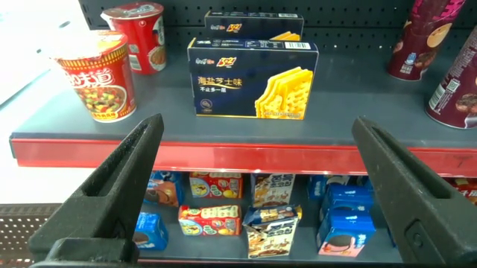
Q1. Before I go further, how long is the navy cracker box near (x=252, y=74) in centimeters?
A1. 15.2 cm

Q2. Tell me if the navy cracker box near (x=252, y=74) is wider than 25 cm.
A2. No

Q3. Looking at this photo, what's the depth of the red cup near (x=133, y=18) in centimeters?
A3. 37.2 cm

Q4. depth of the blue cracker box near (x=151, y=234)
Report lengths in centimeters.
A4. 55.8 cm

